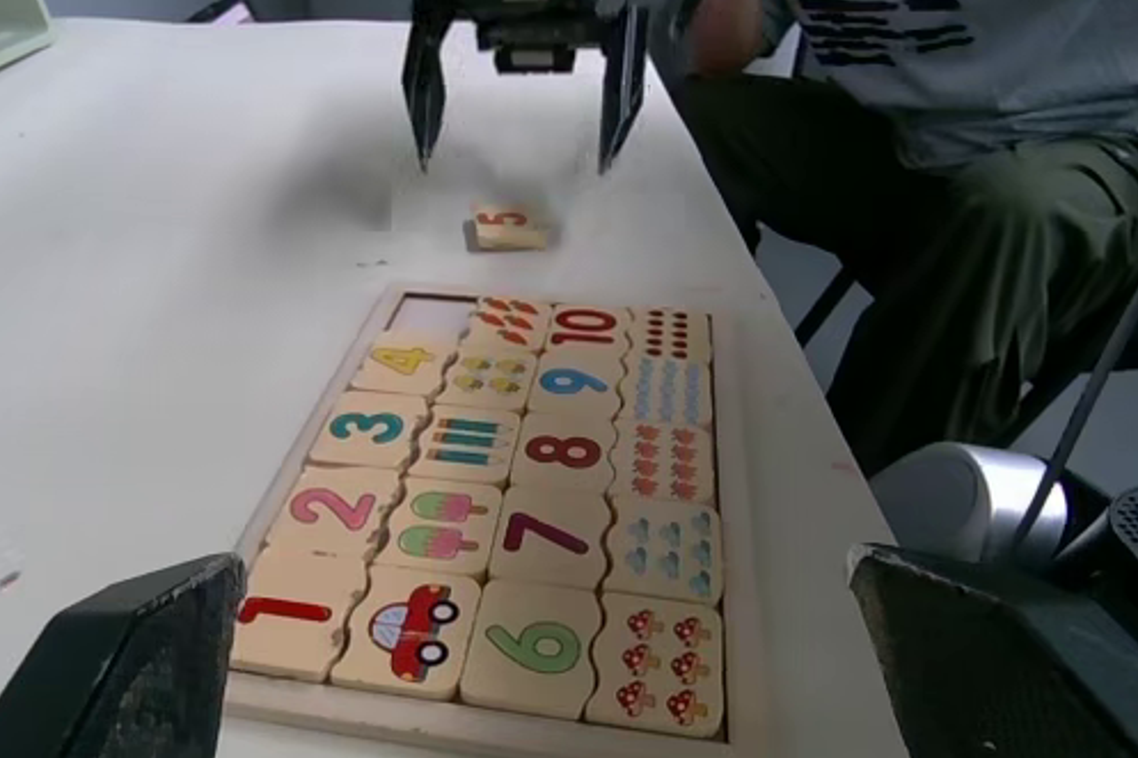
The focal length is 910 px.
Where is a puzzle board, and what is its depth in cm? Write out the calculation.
Pixel: (498, 534)
Endpoints: (258, 512), (748, 551)
Span in the image = √((748 − 258)² + (551 − 512)²) = 492 px
True span ≈ 12.8 cm
Distance from the camera = focal length × true span ÷ span in the image = 910 × 12.8 ÷ 492 = 23.7 cm
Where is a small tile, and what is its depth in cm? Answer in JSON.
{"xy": [298, 601], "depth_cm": 21.2}
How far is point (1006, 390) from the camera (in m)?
0.88
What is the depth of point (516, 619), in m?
0.21
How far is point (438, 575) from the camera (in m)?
0.22
